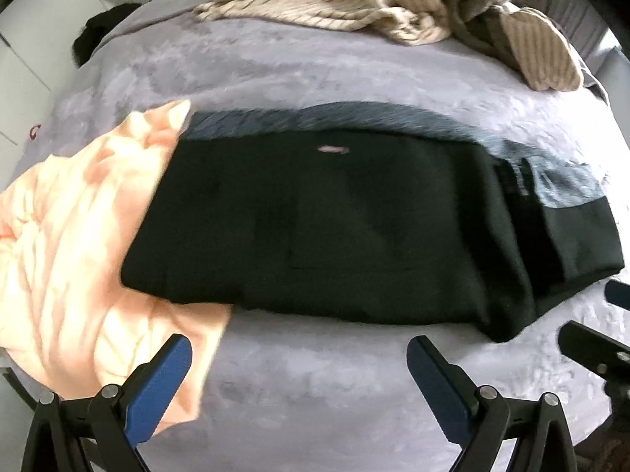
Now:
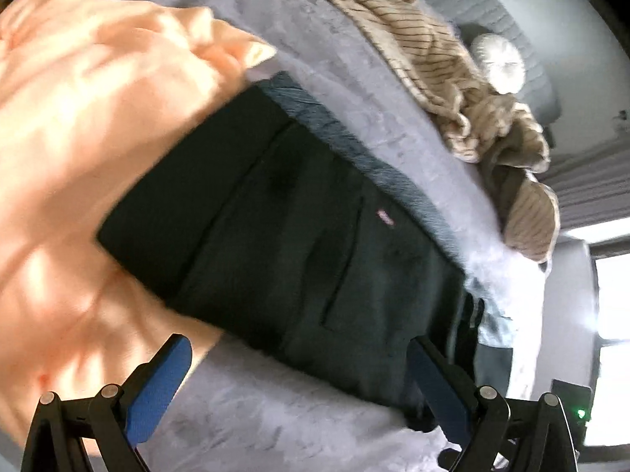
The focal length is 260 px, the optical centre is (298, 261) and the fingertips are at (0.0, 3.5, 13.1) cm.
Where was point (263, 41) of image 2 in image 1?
[182, 99]
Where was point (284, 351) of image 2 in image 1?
[257, 303]
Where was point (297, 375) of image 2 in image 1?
[305, 319]
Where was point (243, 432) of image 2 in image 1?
[277, 384]
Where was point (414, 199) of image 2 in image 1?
[355, 114]
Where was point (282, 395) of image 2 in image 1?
[305, 342]
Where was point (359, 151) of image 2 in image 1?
[277, 119]
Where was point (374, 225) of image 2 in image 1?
[318, 163]
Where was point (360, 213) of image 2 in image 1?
[295, 164]
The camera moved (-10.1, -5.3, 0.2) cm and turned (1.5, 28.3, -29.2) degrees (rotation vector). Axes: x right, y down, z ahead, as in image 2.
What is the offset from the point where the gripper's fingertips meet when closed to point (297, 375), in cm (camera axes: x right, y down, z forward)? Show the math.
In image 1: (305, 319)
Lens distortion: small
With the camera's turn undone = (305, 319) rotated by (-1.5, -28.3, 29.2) degrees = (134, 295)
Shift in x = 134 - 297 = -163 px
Pixels from centre = 134 - 298 = -164 px
Depth = (focal length * move right - pixels from centre * move ahead) / shift = (260 * (-10.1) - (-164) * 0.2) / (-163) = (-2626 - (-32.8)) / (-163) = -2593.2 / (-163) = 15.9 cm
Right of the camera ≈ 0.0 cm
Down from the camera ≈ 7.5 cm
Offset = (right, down, depth) - fingertips = (0.0, 7.5, 15.9) - (0.0, 3.5, 13.1) = (0.0, 4.0, 2.8) cm
Between the fingers? no
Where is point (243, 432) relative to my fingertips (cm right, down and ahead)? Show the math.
In image 1: (277, 384)
Lens distortion: large, but it has little effect on this depth
With the camera's turn undone = (277, 384) rotated by (-1.5, -28.3, 29.2) degrees = (51, 354)
Shift in x = 51 - 243 = -192 px
Pixels from centre = 51 - 298 = -247 px
Depth = (focal length * move right - pixels from centre * move ahead) / shift = (260 * (-10.1) - (-247) * 0.2) / (-192) = (-2626 - (-49.4)) / (-192) = -2576.6 / (-192) = 13.4 cm
Right of the camera ≈ -3.4 cm
Down from the camera ≈ 10.7 cm
Offset = (right, down, depth) - fingertips = (-3.4, 10.7, 13.4) - (0.0, 3.5, 13.1) = (-3.4, 7.2, 0.3) cm
Between the fingers? no
